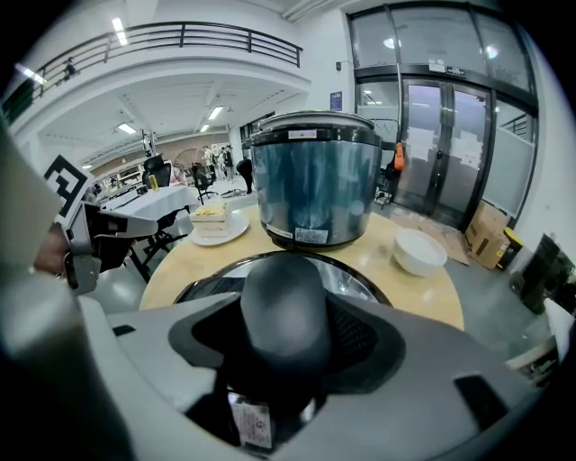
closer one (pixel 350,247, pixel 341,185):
pixel 341,185
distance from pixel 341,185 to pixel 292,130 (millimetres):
91
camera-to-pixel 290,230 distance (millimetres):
218
